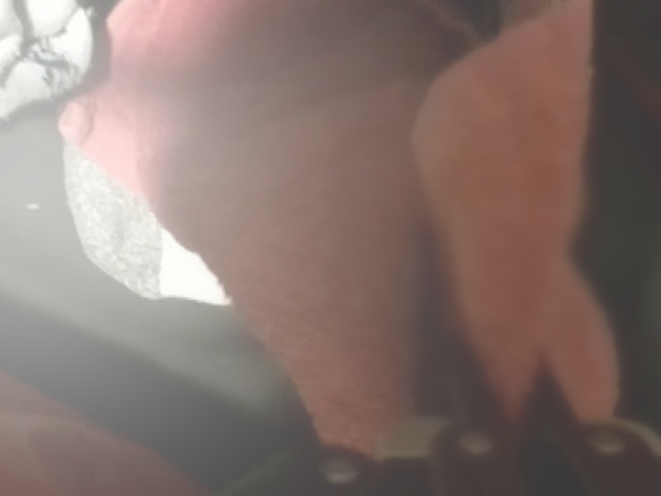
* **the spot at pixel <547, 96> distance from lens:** 15.7 cm
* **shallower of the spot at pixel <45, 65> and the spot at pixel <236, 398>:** the spot at pixel <45, 65>
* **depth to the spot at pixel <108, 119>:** 26.8 cm
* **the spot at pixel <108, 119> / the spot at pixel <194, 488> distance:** 12.8 cm
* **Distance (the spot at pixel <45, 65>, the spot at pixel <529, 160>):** 14.4 cm
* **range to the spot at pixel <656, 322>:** 34.9 cm
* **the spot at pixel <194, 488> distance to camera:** 32.1 cm
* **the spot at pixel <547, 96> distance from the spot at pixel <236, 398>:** 22.3 cm
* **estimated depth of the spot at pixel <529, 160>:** 15.7 cm
